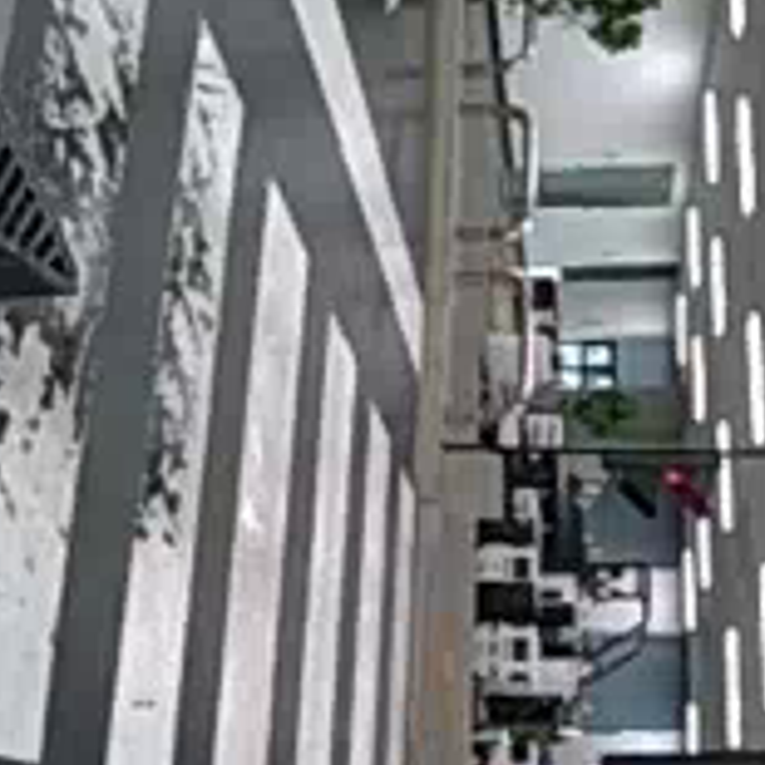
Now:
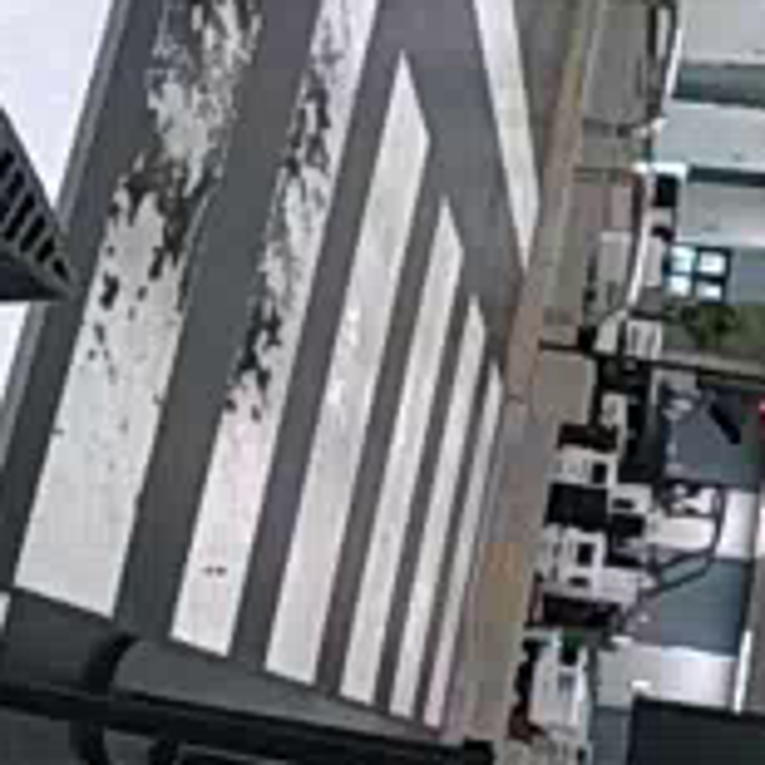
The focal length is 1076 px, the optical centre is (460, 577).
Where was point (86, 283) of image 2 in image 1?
out of view
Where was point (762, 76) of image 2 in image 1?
[617, 176]
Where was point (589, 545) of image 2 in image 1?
[523, 640]
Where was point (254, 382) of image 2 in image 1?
[162, 506]
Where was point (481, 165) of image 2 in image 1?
[363, 280]
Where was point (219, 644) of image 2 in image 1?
out of view
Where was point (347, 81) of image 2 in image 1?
[220, 205]
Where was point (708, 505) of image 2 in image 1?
[632, 586]
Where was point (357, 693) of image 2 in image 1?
out of view
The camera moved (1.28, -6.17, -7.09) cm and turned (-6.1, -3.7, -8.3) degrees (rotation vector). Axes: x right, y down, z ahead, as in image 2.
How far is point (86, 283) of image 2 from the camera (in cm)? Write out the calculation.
Same point in image 1: out of view, so can't triangulate
Depth ≈ 210.0 cm
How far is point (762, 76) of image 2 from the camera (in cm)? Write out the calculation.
Same point in image 1: (617, 176)
Lens distortion: small
With the camera's turn undone = (617, 176) rotated by (6.1, 3.7, 8.3) degrees = (766, 68)
Shift in y = 68 − 76 = -8 px, too small to triangulate
Depth ≈ 988.2 cm
